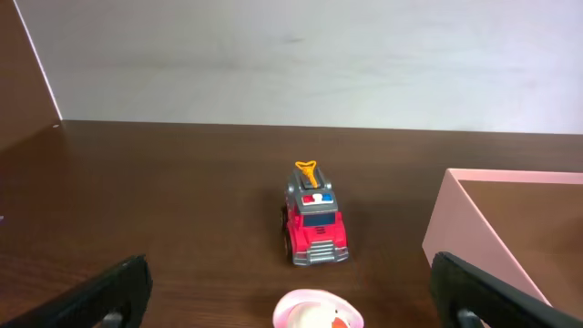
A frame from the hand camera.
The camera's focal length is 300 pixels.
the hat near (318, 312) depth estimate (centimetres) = 21.2
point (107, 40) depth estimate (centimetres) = 57.2
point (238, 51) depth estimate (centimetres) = 56.3
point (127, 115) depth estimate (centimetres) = 64.1
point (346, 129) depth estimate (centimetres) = 60.8
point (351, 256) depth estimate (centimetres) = 31.7
